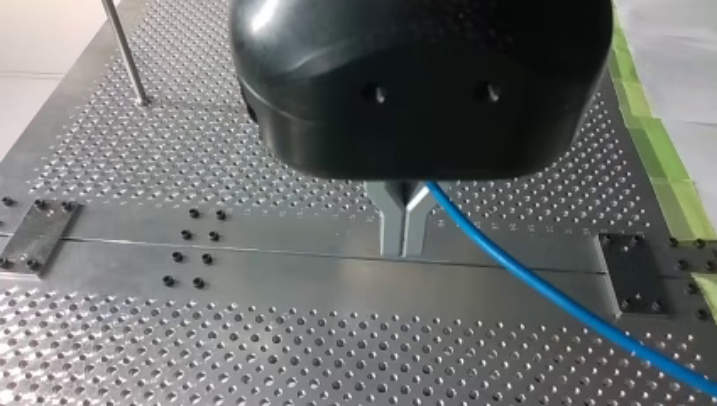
Query: Using depth, how far is pixel (684, 92) from pixel (98, 107)? No need to be exact.
Result: 821 mm.
Query: What is the distance between pixel (142, 283) and pixel (207, 39), measured point to point? No need to be exact.
Result: 452 mm.
Query: How far is pixel (675, 175) to pixel (276, 366)? No need to be exact.
Result: 522 mm.
Query: How far away does pixel (276, 366) sit from the point where this was shot? No need to be exact.
Result: 462 mm.
Query: How far does pixel (142, 283) lie from the point of view of this shot? No need to be exact.
Result: 515 mm.
